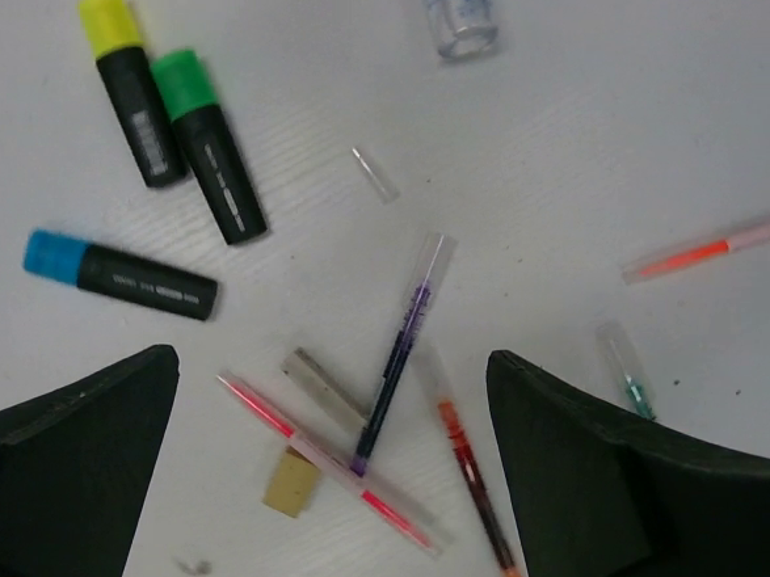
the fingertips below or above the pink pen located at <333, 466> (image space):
Above.
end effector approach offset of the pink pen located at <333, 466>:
0.025 m.
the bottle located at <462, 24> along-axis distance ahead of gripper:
0.178 m.
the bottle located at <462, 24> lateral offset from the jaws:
0.060 m to the right.
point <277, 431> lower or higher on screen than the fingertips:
Lower.
